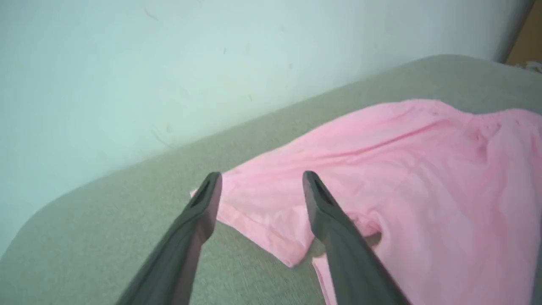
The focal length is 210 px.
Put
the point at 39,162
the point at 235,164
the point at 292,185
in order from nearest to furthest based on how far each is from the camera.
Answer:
the point at 292,185 < the point at 235,164 < the point at 39,162

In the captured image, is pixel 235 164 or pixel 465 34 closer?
pixel 235 164

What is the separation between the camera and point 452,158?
251 millimetres

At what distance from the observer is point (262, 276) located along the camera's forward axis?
0.204 metres

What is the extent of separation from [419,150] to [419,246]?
13.2 cm

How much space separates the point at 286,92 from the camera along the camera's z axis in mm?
568

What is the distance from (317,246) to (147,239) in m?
0.226

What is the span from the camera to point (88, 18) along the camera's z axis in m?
0.369

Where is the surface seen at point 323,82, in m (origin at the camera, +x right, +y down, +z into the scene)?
(0.152, -0.181, 0.584)

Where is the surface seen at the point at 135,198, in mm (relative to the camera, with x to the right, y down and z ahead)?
(-239, 92, 366)

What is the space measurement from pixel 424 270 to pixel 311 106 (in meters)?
0.387

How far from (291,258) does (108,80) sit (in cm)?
49.8

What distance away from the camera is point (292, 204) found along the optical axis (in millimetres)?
258

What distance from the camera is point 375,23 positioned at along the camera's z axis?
0.532 meters

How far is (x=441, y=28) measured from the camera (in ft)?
1.957

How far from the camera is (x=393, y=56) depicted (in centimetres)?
60.2

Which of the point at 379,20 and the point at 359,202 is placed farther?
the point at 379,20

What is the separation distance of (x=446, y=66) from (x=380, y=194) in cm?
49.5

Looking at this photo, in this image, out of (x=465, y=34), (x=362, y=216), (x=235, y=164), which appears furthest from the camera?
(x=465, y=34)

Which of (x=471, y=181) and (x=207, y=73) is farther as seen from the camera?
(x=207, y=73)

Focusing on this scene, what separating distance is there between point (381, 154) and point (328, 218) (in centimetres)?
24.7

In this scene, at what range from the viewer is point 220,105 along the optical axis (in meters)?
0.534

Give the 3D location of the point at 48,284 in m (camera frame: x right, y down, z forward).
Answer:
(-0.307, 0.191, 0.265)
